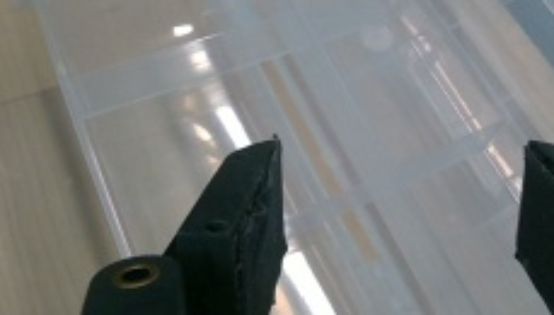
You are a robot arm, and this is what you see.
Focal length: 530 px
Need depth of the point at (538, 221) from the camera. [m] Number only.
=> 0.089
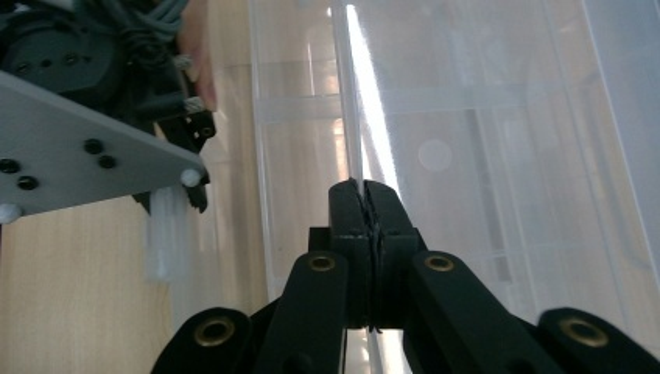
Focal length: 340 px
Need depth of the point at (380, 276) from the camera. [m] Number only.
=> 0.079
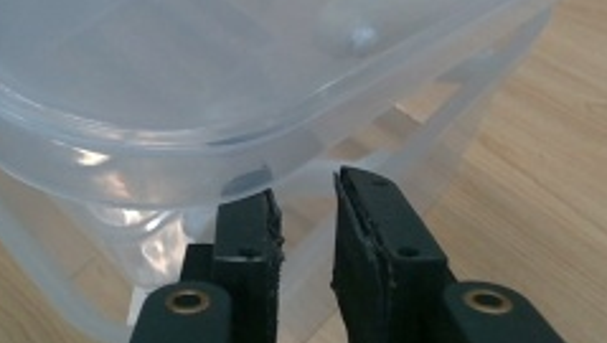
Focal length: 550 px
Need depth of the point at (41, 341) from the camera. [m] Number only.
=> 0.216
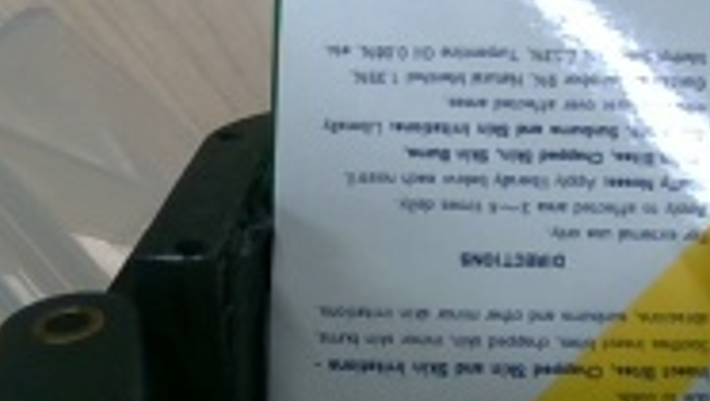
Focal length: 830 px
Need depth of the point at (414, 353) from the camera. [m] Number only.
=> 0.082
